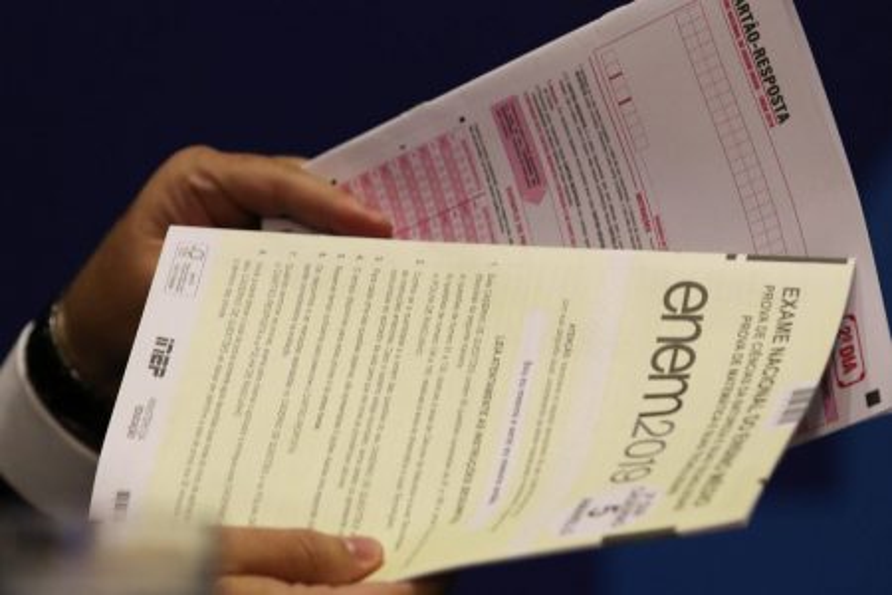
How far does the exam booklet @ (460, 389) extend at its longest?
Approx. 10.2 inches.
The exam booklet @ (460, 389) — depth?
Approx. 26.6 inches.
